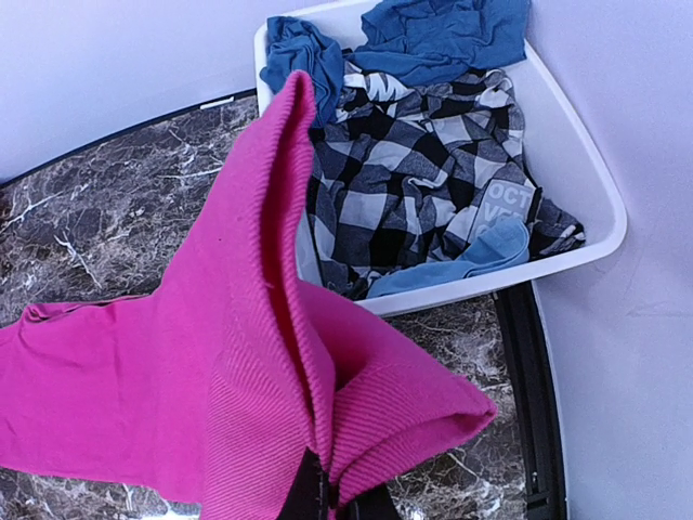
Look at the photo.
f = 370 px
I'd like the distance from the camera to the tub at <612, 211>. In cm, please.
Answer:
23.8 cm
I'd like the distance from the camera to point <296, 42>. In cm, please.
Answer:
32.9 cm
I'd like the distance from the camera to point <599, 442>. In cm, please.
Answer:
29.0 cm
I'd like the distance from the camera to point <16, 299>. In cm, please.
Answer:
48.2 cm
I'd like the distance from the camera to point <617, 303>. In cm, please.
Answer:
26.3 cm
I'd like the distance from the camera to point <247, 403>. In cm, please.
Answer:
10.4 cm
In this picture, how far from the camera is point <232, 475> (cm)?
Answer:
10.3 cm
